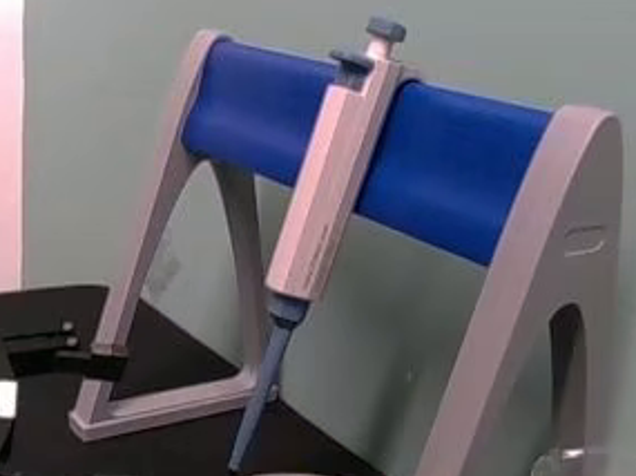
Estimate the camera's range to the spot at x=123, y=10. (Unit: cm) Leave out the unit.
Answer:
84.1
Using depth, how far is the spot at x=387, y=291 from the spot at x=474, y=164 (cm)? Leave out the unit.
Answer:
20.7
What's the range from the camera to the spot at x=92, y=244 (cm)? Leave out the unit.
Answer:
94.3
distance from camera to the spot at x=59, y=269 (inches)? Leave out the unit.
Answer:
40.3
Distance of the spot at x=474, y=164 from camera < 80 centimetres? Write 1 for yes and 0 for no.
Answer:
1
